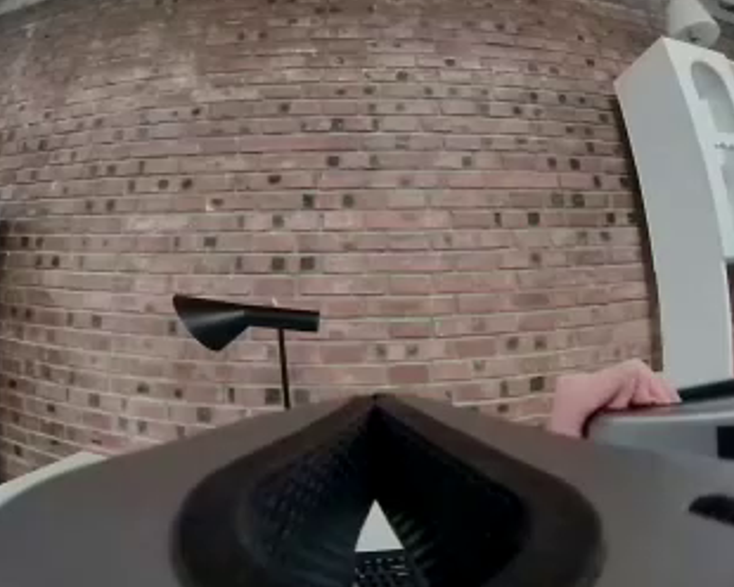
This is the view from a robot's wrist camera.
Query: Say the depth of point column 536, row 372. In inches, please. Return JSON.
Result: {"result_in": 37.9}
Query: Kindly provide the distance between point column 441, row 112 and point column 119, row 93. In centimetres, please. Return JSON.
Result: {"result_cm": 107.8}
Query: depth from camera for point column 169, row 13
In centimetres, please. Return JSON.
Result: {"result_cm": 94.7}
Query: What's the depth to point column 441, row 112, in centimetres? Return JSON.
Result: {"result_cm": 97.6}
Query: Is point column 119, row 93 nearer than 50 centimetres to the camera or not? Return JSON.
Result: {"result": false}
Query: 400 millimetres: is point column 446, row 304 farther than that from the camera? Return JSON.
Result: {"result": true}
